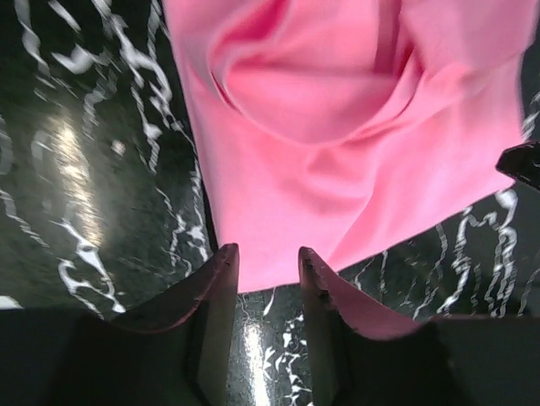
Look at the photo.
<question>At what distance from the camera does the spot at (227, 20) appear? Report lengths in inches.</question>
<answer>7.2 inches</answer>
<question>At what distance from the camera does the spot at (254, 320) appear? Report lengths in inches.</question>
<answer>10.6 inches</answer>
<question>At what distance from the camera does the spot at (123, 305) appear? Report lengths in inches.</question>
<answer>9.2 inches</answer>
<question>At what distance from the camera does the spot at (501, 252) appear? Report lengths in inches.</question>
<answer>12.8 inches</answer>
